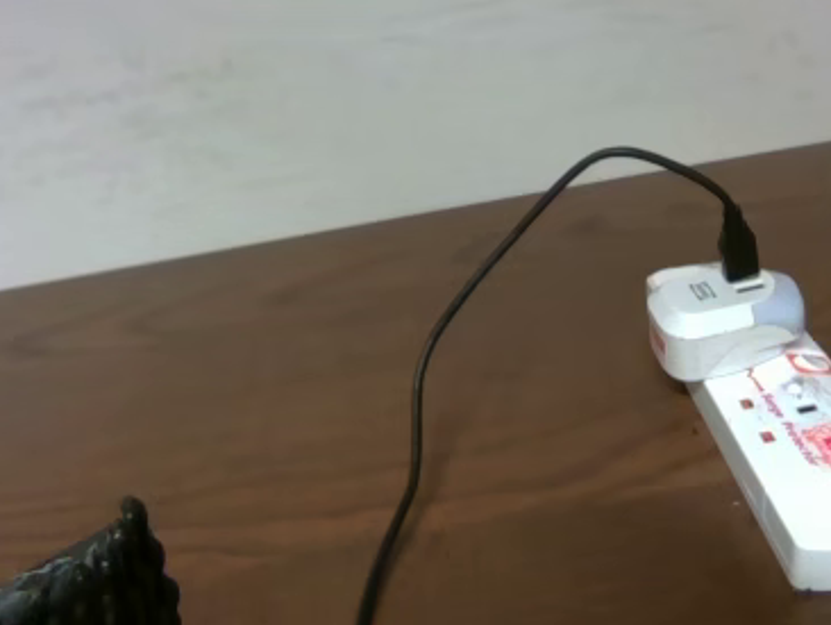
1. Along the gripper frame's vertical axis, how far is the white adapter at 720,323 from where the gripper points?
7.1 cm down
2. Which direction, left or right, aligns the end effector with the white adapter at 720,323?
right
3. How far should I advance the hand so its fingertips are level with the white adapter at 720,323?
22.6 cm
